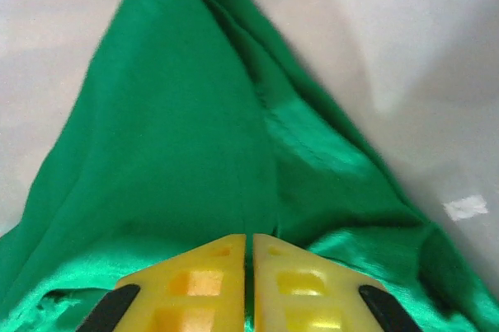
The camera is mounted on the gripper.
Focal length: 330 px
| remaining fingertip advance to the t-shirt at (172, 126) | 5 centimeters |
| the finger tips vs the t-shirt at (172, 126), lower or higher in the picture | Lower |
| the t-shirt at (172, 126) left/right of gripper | Left |
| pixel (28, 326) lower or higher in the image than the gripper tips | Lower |
